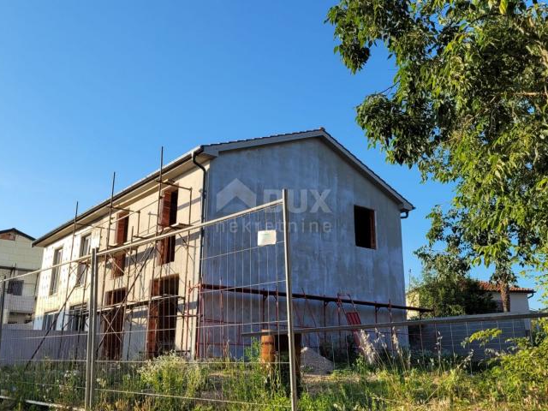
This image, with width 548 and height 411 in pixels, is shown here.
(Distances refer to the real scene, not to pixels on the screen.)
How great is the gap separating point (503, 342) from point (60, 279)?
780 inches

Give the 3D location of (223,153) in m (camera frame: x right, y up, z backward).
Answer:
(-1.45, 1.47, -14.58)

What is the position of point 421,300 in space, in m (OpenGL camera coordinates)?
(7.82, -5.01, -27.26)

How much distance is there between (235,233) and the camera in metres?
14.0

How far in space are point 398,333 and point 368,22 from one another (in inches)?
361

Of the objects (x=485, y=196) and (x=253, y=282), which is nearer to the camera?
(x=485, y=196)

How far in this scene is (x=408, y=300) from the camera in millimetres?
29632

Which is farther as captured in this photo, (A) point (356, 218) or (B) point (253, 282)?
(A) point (356, 218)

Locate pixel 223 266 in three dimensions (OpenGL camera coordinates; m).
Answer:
(-1.33, -1.63, -13.69)

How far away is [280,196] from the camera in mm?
15414

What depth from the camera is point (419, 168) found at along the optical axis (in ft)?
28.8

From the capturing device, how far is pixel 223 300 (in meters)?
13.6

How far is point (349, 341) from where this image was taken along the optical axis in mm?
14580

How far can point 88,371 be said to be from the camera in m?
6.16

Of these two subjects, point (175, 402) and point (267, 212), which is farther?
point (267, 212)

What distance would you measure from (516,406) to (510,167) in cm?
258

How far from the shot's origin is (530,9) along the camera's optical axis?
5382mm

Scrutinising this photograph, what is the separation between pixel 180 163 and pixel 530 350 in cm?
1133

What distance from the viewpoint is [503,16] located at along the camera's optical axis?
5.72 m

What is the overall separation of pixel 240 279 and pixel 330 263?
3177 millimetres

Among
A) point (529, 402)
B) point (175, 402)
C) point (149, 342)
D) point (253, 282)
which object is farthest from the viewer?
point (253, 282)

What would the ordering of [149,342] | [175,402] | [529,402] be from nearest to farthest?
1. [529,402]
2. [175,402]
3. [149,342]

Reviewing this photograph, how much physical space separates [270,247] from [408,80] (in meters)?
7.67
